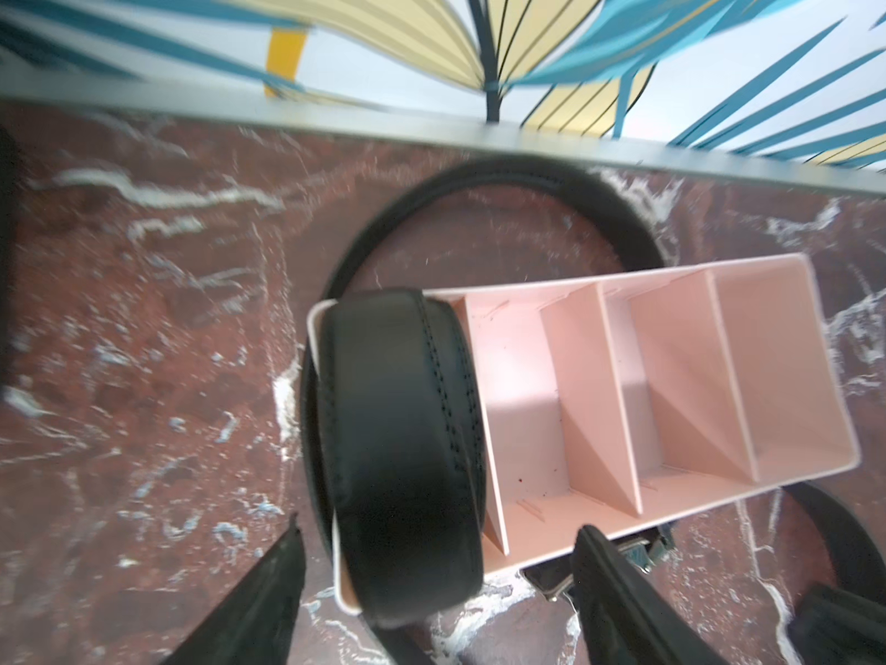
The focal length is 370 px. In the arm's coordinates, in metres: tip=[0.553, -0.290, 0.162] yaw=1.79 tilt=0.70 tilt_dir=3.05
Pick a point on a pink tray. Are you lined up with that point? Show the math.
Pink tray: at (664, 403)
Where the gripper would land if it went straight down: (439, 539)
Gap right in the picture ≈ 0.184 m
Gap up in the picture ≈ 0.034 m
Picture right, in the arm's axes = (cos(yaw), sin(yaw)) = (cos(1.79), sin(1.79)) = (-0.217, 0.976)
Picture up, in the arm's axes = (-sin(yaw), cos(yaw)) = (-0.976, -0.217)
Move = gap right × picture right + gap up × picture up = 0.184 × (-0.217, 0.976) + 0.034 × (-0.976, -0.217) = (-0.073, 0.172) m
New position = tip + move = (0.553, -0.290) + (-0.073, 0.172) = (0.480, -0.118) m
Distance to move = √((-0.073)² + 0.172²) = 0.187 m
Lined up (within 0.02 m)? 0.187 ≥ 0.02, so no
